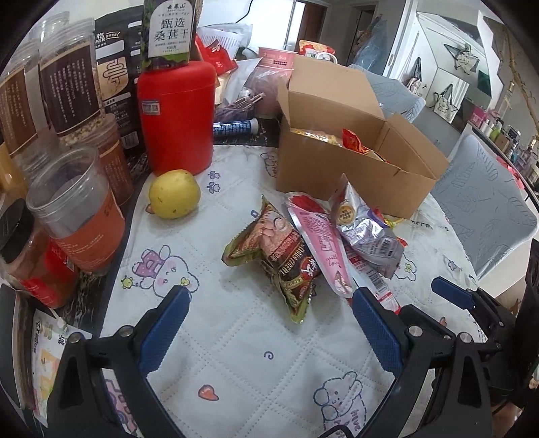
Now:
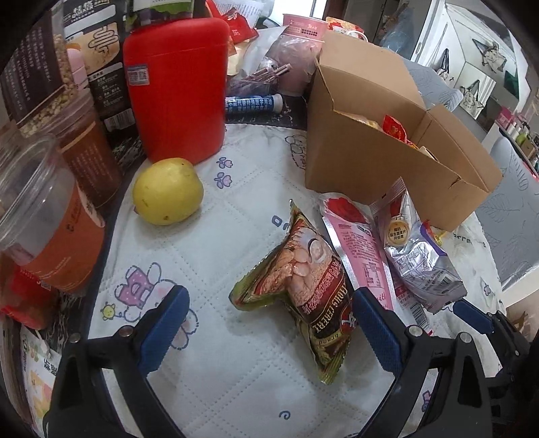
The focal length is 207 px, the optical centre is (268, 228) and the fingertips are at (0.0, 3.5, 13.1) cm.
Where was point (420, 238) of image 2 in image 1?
[366, 217]
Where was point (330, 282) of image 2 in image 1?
[291, 243]
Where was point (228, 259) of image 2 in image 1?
[220, 239]
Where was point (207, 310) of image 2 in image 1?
[205, 274]
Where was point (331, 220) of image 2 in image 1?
[294, 210]
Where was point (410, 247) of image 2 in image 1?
[357, 224]
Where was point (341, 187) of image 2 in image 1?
[303, 188]
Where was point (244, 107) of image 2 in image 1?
[227, 130]
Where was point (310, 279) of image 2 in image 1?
[275, 239]
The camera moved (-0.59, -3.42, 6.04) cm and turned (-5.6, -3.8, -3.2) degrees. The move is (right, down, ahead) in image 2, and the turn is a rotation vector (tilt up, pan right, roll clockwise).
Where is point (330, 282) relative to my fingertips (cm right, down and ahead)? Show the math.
In image 1: (291, 243)
Lens distortion: small
Corrected for the turn = (291, 243) rotated by (5.6, 3.8, 3.2) degrees = (305, 224)
Shift in y = 224 − 282 = -58 px
Pixels from centre = 224 − 228 = -4 px
Depth = (focal length × move down − pixels from centre × move ahead) ÷ shift = (207 × (-3.42) − (-4) × 6.04) ÷ (-58) = (-707.94 − (-24.16)) ÷ (-58) = -683.78 ÷ (-58) = 11.8 cm
Right of the camera ≈ 3.8 cm
Down from the camera ≈ 3.3 cm
Offset = (right, down, depth) − fingertips = (3.8, 3.3, 11.8) − (0.0, 3.5, 13.1) = (3.8, -0.2, -1.3) cm
Between the fingers? maybe
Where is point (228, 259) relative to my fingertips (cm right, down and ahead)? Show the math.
In image 1: (220, 239)
Lens distortion: small
Corrected for the turn = (220, 239) rotated by (5.6, 3.8, 3.2) degrees = (234, 216)
Shift in y = 216 − 259 = -43 px
Pixels from centre = 216 − 228 = -12 px
Depth = (focal length × move down − pixels from centre × move ahead) ÷ shift = (207 × (-3.42) − (-12) × 6.04) ÷ (-43) = (-707.94 − (-72.48)) ÷ (-43) = -635.46 ÷ (-43) = 14.8 cm
Right of the camera = (x − centre x) × depth ÷ focal length = (228 − 268) × 14.8 ÷ 207 = -2.9 cm
Down from the camera = (y − centre y) × depth ÷ focal length = (259 − 228) × 14.8 ÷ 207 = 2.2 cm
Offset = (right, down, depth) − fingertips = (-2.9, 2.2, 14.8) − (0.0, 3.5, 13.1) = (-2.9, -1.3, 1.7) cm
Between the fingers? no
